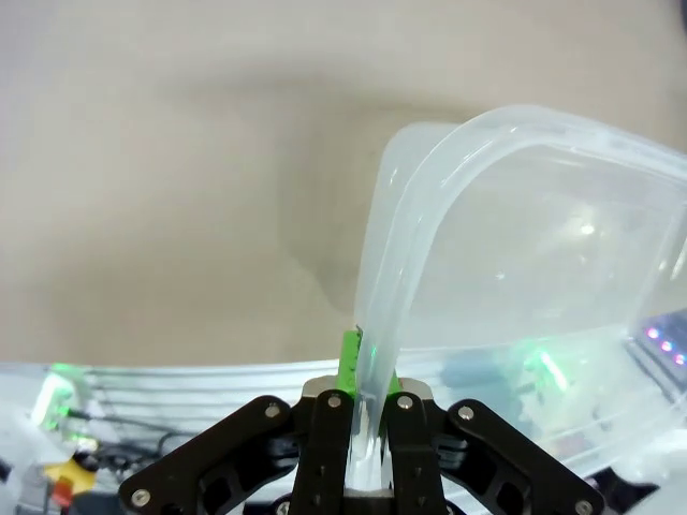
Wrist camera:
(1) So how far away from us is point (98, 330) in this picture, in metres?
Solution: 0.250m
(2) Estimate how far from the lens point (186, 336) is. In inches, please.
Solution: 10.3in
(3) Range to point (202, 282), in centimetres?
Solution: 24.4cm
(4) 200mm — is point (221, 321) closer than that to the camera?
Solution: no
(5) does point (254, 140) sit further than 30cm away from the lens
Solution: no
